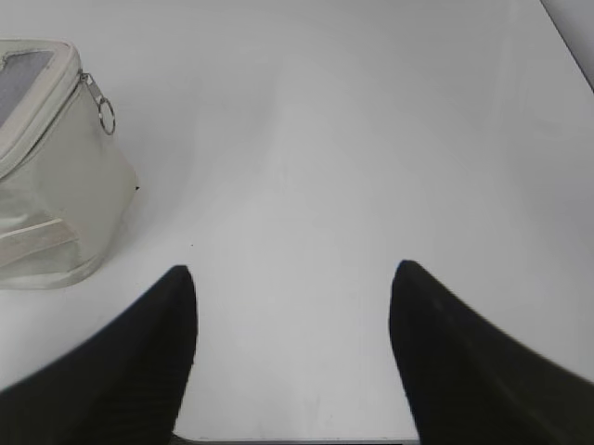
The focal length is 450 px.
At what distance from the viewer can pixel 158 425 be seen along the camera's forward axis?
91 mm

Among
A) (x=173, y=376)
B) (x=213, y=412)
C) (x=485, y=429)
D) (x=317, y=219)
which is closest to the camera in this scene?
(x=485, y=429)

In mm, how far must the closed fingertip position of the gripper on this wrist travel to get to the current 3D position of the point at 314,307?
248

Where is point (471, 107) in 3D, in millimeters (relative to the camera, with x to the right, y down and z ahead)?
(179, -103, 476)

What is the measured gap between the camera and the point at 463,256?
380mm

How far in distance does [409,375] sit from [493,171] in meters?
0.363

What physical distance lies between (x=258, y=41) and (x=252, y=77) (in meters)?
0.066

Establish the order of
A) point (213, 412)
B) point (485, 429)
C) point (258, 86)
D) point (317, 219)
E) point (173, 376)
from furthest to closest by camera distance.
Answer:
point (258, 86), point (317, 219), point (213, 412), point (173, 376), point (485, 429)

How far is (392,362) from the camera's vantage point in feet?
1.100

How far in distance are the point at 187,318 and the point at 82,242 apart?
314 millimetres

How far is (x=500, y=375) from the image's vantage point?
2.78 inches

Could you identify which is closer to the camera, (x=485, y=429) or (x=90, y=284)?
(x=485, y=429)

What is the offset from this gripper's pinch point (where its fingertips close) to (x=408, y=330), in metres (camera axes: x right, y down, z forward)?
(0.026, 0.003, -0.016)

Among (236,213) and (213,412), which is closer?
(213,412)

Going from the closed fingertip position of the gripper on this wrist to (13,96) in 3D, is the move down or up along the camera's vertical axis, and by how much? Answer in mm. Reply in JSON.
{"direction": "up", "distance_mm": 101}

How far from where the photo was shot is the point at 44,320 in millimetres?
370

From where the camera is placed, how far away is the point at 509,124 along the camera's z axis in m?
0.459

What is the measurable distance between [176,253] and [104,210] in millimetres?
77

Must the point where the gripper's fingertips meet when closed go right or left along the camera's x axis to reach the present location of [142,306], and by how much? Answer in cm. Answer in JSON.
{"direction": "left", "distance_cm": 3.1}

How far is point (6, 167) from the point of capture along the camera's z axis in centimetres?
29.5

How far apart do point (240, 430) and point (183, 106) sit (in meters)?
0.336

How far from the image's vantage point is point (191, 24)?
58.8 centimetres

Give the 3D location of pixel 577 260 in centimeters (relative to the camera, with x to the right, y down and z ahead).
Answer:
(22.6, 4.5, 37.2)

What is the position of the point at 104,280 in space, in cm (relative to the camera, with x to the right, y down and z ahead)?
(-16.5, 6.3, 38.8)

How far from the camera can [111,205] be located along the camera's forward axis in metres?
0.417

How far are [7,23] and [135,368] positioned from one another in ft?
2.306
